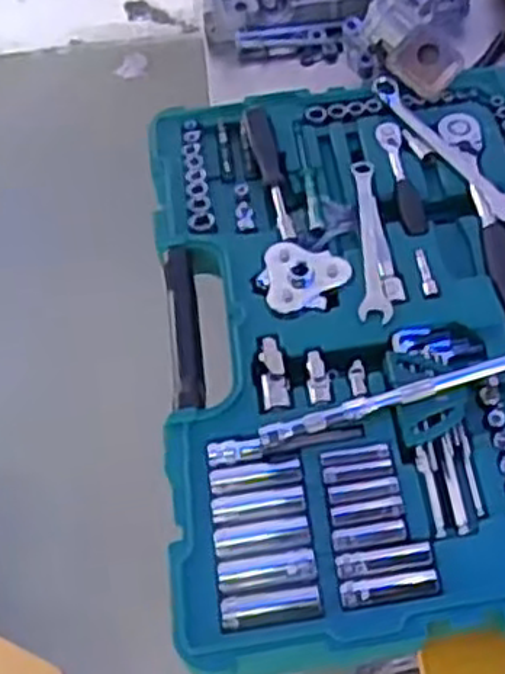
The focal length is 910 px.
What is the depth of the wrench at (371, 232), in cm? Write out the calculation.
Edges: (368, 163), (376, 312)
Physical span across the line of sight ≈ 12.8 cm
Span in the image = √((376 - 368)² + (312 - 163)²) = 149 px
Depth = focal length × physical span / span in the image = 910 × 12.8 / 149 = 78.2 cm
